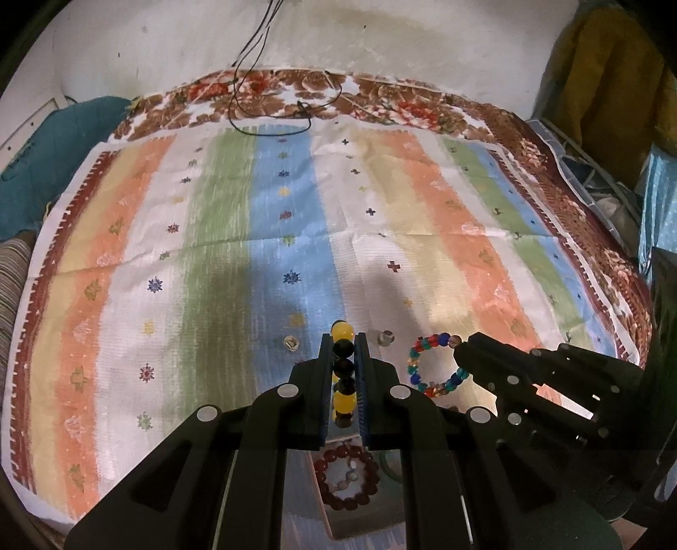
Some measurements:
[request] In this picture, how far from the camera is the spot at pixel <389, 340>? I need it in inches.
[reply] About 11.8 in from the camera.
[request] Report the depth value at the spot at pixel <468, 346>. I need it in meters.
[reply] It's roughly 0.142 m from the lens.
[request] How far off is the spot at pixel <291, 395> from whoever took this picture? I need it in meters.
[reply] Close to 0.075 m.
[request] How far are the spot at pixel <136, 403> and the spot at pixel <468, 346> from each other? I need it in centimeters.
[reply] It comes to 32.4 cm.
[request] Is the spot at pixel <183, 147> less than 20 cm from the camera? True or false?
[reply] false
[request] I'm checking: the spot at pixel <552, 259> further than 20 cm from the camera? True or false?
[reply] true
